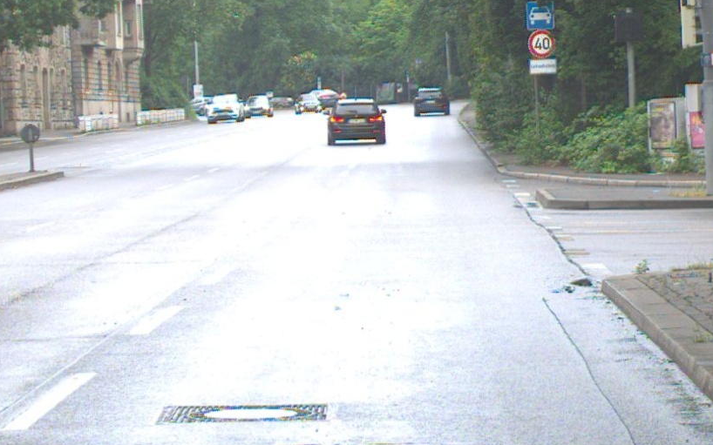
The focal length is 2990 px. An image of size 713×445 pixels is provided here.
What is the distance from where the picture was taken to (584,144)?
202 feet

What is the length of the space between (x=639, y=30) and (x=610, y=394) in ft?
153

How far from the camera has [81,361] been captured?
18373mm

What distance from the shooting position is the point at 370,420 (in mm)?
14444

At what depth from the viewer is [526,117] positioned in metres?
70.1

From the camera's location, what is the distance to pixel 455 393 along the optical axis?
15.9 meters

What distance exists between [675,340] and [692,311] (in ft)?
4.19

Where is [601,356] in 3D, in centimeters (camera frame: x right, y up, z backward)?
(145, -79, -1764)

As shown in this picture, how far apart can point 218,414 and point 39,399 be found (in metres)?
1.41

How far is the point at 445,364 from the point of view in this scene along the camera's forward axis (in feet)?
57.1

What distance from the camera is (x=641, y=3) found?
2449 inches

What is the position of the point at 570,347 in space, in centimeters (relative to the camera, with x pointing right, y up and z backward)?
(133, -77, -1859)

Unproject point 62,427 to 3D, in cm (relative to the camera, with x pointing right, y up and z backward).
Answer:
(-141, -97, -1434)

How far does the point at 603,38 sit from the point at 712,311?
141 ft

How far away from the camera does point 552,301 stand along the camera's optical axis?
22.3m

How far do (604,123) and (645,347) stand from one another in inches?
1759

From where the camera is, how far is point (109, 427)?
14.3 meters
